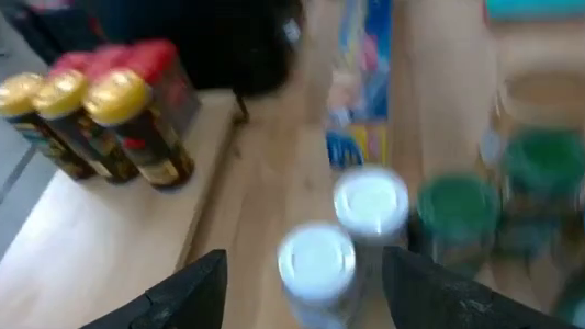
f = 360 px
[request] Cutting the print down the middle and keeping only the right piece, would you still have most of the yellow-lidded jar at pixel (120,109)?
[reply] No.
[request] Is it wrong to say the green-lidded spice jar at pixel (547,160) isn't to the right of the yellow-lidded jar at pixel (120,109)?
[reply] Yes.
